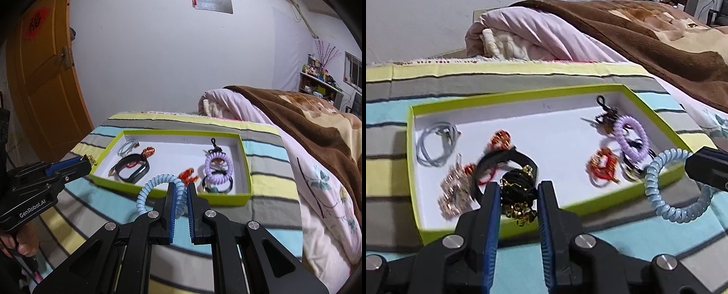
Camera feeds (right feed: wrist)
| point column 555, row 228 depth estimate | 8.8 cm |
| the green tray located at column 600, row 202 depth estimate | 22.0 cm |
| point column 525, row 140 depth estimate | 29.0 cm |
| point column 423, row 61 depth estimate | 37.7 cm |
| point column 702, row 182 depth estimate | 16.4 cm |
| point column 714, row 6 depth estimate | 189.8 cm |
